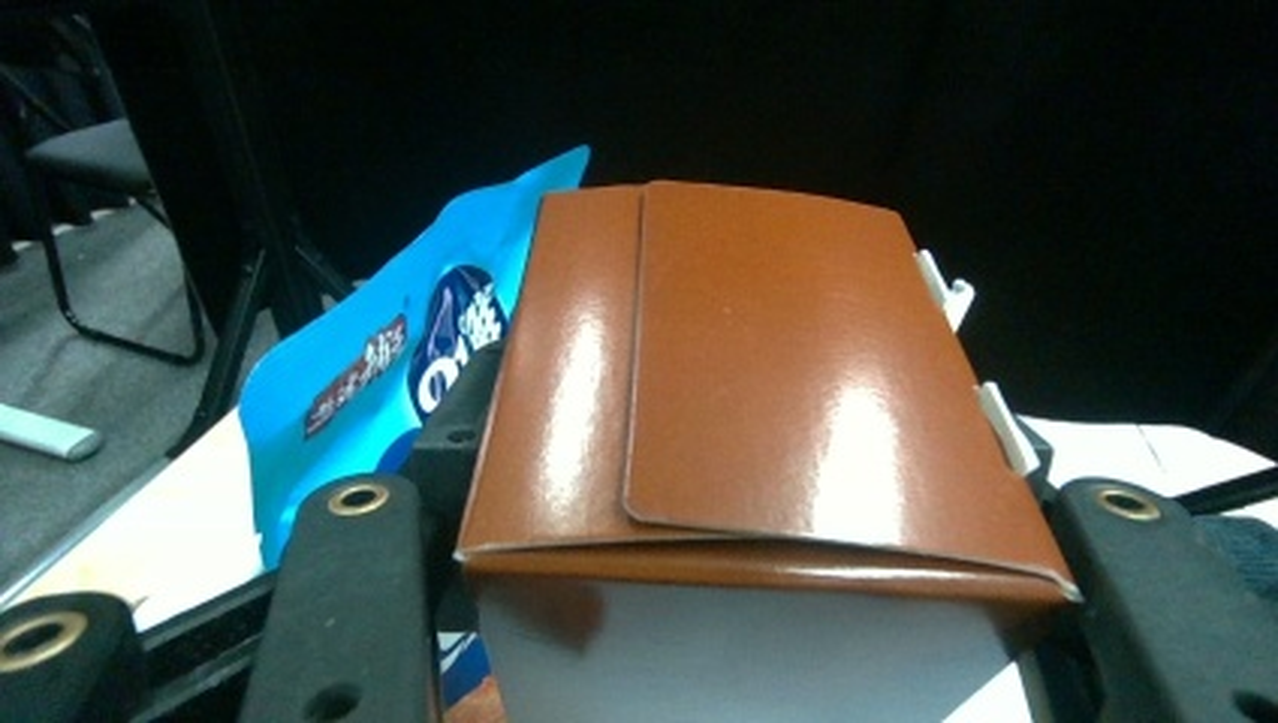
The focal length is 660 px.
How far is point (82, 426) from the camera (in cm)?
132.4
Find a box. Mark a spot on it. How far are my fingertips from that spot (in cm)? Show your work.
Where the fingertips would meet: pixel (697, 373), depth ≈ 11.2 cm
Box: pixel (758, 546), depth ≈ 6.4 cm
Forward = object depth - fingertip depth = 6.4 - 11.2 = -4.8 cm
Right of the fingertips ≈ 0.2 cm
Down from the fingertips ≈ 1.6 cm
Total distance = √(forward² + right² + down²) = √((-4.8)² + 0.2² + 1.6²) = 5.1 cm
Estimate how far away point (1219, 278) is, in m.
1.041
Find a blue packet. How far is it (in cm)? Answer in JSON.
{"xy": [345, 390], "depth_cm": 14.2}
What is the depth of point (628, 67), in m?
1.031
